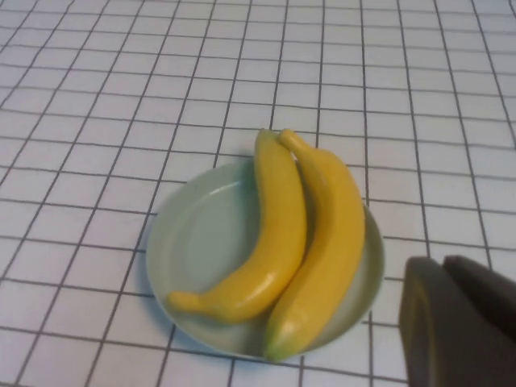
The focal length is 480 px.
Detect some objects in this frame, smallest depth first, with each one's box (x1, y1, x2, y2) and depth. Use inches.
yellow banana: [264, 130, 365, 361]; 13.0 in
yellow banana: [168, 130, 306, 323]; 13.3 in
light green plate: [147, 160, 384, 360]; 15.8 in

